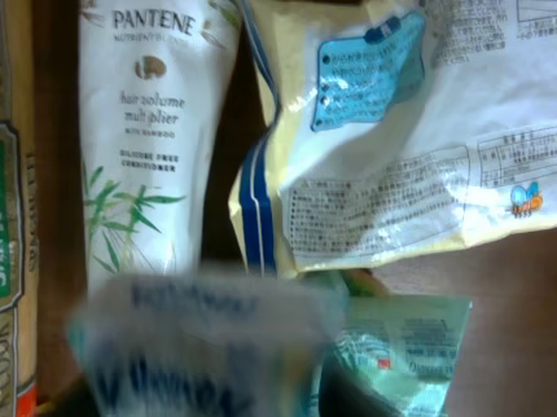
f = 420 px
The separation between the fingertips and the Pantene tube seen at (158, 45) measures five inches.
